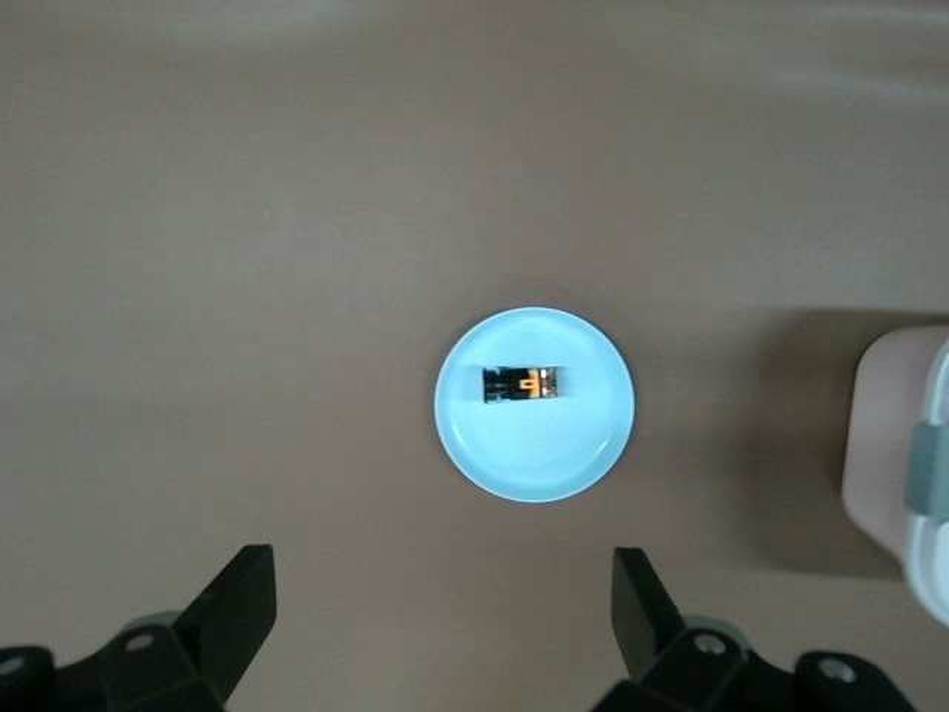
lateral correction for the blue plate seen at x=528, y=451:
Right.
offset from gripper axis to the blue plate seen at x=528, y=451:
Right 5.8 centimeters and down 6.0 centimeters.
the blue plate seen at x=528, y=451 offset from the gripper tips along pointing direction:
39.4 centimeters.
